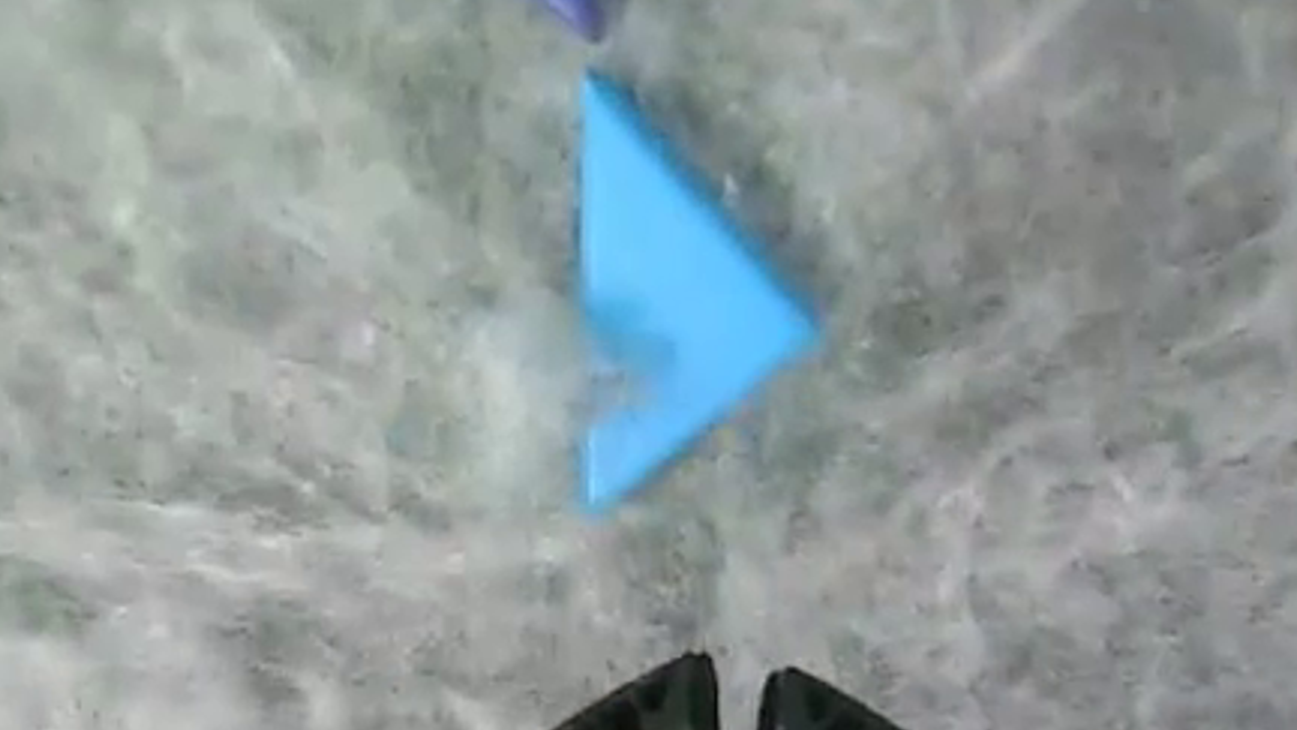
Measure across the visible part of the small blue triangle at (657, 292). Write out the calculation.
Physical size ≈ 2.2 cm
Opposite edges: (580, 292), (788, 292)
Size in the image = 788 - 580 = 208 px
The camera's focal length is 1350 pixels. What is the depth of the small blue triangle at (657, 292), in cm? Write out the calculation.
Distance from the camera = focal length · physical size / size in the image = 1350 · 2.2 / 208 = 14.3 cm
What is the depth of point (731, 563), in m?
0.160
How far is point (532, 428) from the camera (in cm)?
15.3
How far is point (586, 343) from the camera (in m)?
0.146
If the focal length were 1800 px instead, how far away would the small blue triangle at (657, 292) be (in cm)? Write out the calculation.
Distance from the camera = focal length · physical size / size in the image = 1800 · 2.2 / 208 = 19.0 cm
